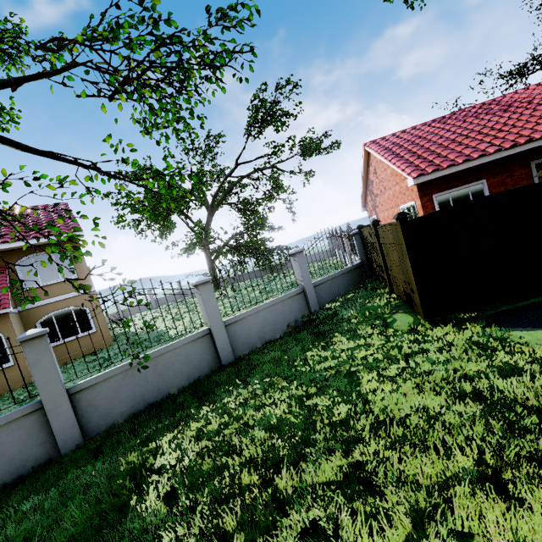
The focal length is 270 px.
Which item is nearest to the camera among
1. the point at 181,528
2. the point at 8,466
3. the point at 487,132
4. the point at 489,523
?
the point at 489,523

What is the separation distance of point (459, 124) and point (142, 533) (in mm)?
17791

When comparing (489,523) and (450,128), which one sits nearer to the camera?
(489,523)

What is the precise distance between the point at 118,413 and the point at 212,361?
2.39 metres

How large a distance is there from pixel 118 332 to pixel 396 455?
20.5 metres

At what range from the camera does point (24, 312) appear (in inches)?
511

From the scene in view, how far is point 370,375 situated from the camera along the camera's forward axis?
5.01 meters

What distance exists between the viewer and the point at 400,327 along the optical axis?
6684 mm

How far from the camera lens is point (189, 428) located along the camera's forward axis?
16.0ft

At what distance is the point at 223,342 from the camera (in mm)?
7586

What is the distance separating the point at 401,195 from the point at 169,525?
13998 mm

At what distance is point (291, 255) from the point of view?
9.63 m

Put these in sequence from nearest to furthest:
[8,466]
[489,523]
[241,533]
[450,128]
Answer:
[489,523]
[241,533]
[8,466]
[450,128]

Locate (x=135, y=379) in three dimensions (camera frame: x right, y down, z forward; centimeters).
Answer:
(-318, 256, 638)

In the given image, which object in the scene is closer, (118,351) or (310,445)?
(310,445)

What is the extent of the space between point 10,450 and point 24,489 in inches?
43.0

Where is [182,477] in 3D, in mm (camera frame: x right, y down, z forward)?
(-1223, 2851, 3746)

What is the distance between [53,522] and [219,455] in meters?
2.37

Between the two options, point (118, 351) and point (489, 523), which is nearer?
point (489, 523)

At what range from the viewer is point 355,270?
11.4 m

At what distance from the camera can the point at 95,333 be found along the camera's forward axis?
14.5m

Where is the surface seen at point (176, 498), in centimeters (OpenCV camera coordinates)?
(-122, 294, 351)

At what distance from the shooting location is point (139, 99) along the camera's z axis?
499 cm
